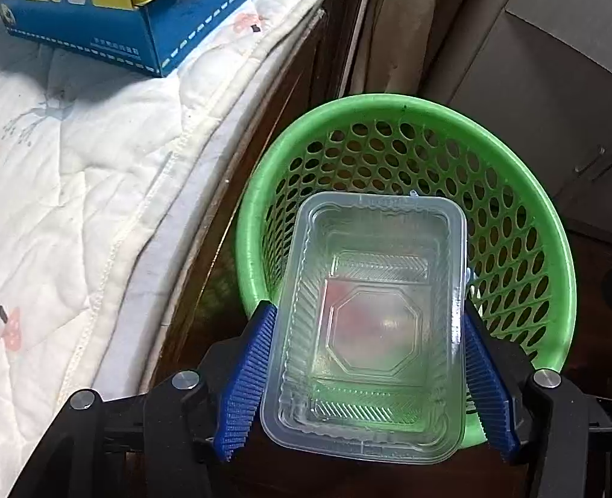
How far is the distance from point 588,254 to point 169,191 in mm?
1064

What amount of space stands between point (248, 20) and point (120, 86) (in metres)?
0.10

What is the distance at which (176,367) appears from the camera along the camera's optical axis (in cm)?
20.9

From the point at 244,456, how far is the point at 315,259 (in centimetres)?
64.1

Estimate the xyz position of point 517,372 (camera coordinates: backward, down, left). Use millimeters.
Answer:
(-75, 31, -49)

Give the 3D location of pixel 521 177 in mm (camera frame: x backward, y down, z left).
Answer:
(-286, -61, -190)

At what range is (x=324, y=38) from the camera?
12.91 inches

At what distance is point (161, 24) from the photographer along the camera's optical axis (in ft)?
0.53

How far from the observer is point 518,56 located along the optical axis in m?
0.46

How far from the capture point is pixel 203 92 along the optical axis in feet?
0.62

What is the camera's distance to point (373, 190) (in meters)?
0.38

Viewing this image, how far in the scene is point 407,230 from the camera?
0.13 m

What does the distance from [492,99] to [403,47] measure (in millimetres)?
213

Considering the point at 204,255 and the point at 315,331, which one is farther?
the point at 204,255

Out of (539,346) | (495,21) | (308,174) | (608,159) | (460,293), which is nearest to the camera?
(460,293)

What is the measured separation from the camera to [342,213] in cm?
13.5

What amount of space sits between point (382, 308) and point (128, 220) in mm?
121

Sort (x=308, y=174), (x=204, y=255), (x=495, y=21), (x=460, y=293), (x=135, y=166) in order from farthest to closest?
(x=495, y=21)
(x=308, y=174)
(x=204, y=255)
(x=135, y=166)
(x=460, y=293)

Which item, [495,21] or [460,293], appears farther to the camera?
[495,21]

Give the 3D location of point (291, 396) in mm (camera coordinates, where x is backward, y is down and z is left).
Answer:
(-119, 50, 6)

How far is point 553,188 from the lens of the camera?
0.71 metres

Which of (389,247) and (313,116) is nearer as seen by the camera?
(389,247)

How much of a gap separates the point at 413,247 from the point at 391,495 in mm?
699
